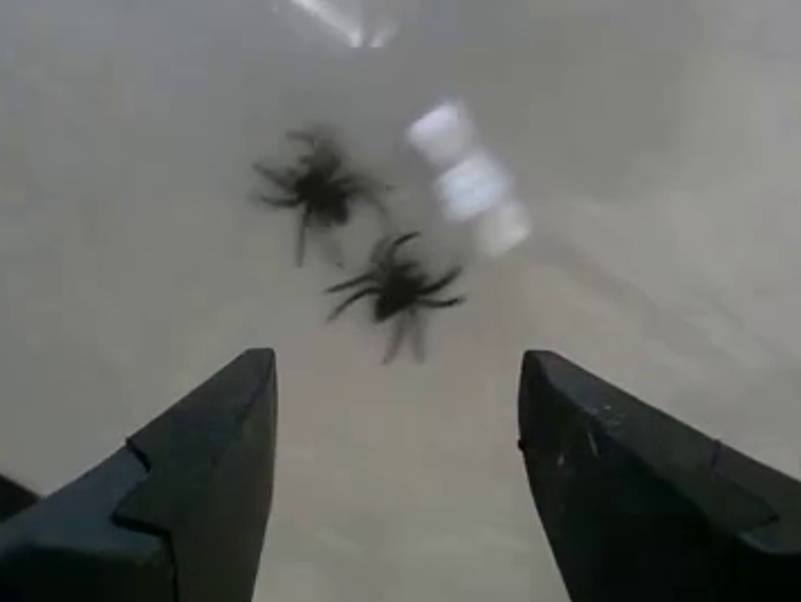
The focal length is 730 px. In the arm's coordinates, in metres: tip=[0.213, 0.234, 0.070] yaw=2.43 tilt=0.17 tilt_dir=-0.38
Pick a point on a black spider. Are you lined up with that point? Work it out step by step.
Black spider: pixel (402, 290)
Spot straight below the gripper: (440, 227)
Offset right in the image: about -0.008 m
Offset up in the image: about -0.016 m
Image right, in the arm's axes = (cos(yaw), sin(yaw)) = (cos(2.43), sin(2.43)) = (-0.757, 0.653)
Image up, in the arm's axes = (-sin(yaw), cos(yaw)) = (-0.653, -0.757)
Move = offset right * image right + offset up * image up = -0.008 * (-0.757, 0.653) + (-0.016) * (-0.653, -0.757) = (0.017, 0.007) m
Goal = tip + move = (0.213, 0.234) + (0.017, 0.007) = (0.230, 0.241) m
Distance to move = sqrt(0.017^2 + 0.007^2) = 0.018 m
Lined up (within 0.02 m)? 0.018 < 0.02, so yes
